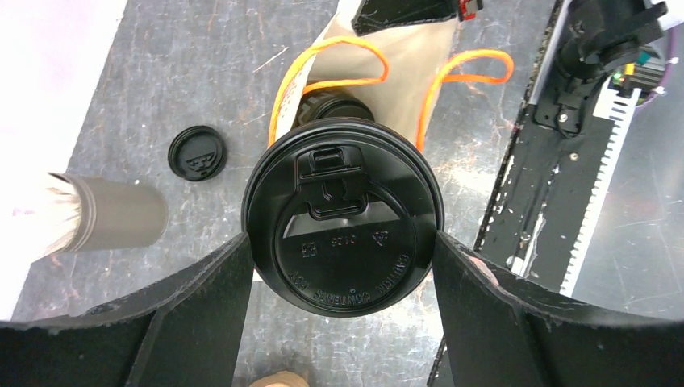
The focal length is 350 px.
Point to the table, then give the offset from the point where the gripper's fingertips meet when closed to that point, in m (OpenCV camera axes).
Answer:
(202, 72), offset (-0.246, -0.226, 0.441)

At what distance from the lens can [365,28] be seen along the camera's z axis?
27.2 centimetres

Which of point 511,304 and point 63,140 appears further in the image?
point 63,140

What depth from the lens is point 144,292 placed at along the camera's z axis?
0.08 meters

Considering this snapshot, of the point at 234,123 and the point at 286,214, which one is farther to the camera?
the point at 234,123

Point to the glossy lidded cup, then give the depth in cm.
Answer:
(347, 267), 14.7 cm

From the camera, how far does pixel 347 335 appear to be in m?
0.51

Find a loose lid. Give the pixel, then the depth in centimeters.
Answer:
(195, 154), 56.0 centimeters

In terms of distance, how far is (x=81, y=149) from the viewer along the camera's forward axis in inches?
24.50

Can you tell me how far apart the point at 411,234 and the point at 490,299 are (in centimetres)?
5.9

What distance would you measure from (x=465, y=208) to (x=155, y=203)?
1.583 feet

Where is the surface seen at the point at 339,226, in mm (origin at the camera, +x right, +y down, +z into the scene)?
(-3, 13, 144)

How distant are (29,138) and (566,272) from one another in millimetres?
861

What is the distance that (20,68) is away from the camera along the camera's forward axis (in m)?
0.54

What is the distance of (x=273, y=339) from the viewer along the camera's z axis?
52.8cm

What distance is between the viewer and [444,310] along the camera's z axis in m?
0.13

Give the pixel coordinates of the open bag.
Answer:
[411,65]

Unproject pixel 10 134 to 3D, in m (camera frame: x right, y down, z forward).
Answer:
(-0.543, -0.097, 0.558)

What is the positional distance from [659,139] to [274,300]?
0.58 m

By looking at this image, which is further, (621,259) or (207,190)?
(207,190)

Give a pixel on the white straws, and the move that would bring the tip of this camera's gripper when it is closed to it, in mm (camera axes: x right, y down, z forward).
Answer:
[52, 218], offset (-334, 9, 243)

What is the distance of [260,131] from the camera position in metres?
0.56
